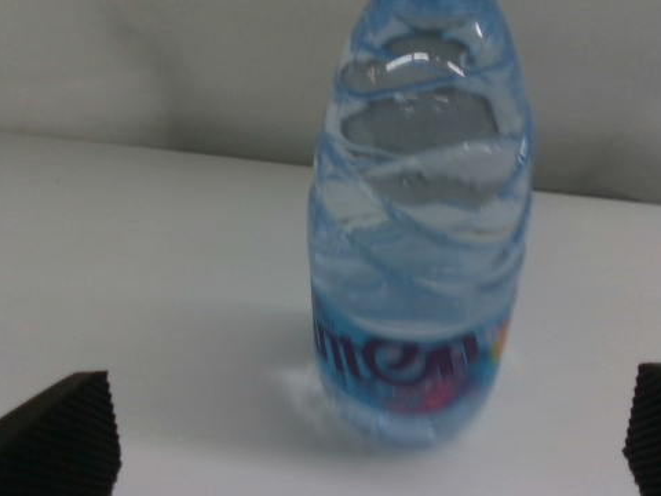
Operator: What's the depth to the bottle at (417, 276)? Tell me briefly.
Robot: Maybe 6.6in.
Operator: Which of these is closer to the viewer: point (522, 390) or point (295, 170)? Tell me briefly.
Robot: Point (522, 390) is closest.
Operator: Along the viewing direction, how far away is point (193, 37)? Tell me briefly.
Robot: 12.9in, roughly.
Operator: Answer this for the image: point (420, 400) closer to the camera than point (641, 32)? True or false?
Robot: True.
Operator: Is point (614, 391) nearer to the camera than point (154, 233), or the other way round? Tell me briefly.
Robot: Pretty sure it's point (614, 391).
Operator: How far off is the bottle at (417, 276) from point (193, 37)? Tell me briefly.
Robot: It's about 8.6in.
